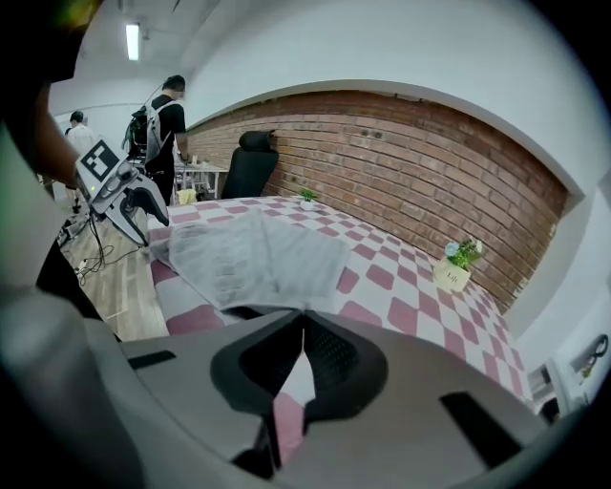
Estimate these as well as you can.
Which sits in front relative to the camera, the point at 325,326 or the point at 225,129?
The point at 325,326 is nearer the lens.

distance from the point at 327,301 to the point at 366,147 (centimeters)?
About 75.8 cm.

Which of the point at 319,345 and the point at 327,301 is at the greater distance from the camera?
The point at 327,301 is the farther one.

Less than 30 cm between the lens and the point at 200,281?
Yes

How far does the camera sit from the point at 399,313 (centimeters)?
That's 23.1 cm.

